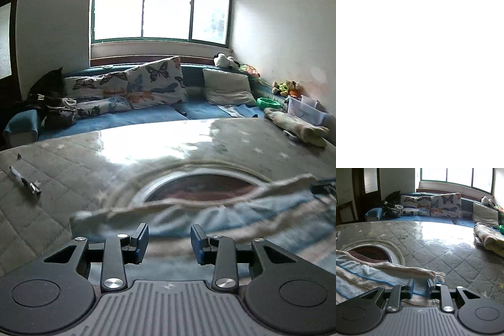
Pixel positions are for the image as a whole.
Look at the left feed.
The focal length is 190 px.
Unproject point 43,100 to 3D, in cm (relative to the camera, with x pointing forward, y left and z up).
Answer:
(111.4, 90.3, 50.5)

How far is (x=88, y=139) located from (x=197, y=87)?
1.746 m

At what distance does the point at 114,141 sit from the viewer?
1.283ft

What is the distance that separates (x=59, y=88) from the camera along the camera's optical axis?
4.556ft

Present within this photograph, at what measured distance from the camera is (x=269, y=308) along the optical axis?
0.040m

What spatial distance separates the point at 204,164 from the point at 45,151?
331 millimetres

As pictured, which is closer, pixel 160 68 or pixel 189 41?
pixel 160 68

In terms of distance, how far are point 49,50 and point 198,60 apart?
67.96 inches

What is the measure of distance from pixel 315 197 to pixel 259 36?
2.597 meters

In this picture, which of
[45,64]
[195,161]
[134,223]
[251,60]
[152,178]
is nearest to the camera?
[134,223]

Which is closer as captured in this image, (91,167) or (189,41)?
(91,167)

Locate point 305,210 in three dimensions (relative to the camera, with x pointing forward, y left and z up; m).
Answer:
(0.221, -0.199, -0.058)

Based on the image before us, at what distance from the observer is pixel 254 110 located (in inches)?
66.27

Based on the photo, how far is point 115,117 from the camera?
4.507 feet

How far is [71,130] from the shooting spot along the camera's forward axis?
1174 mm

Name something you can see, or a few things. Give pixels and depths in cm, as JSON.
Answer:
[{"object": "pen", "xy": [25, 182], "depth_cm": 25.6}]

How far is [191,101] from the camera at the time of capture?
1.811m

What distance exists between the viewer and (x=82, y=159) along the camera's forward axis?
332 millimetres
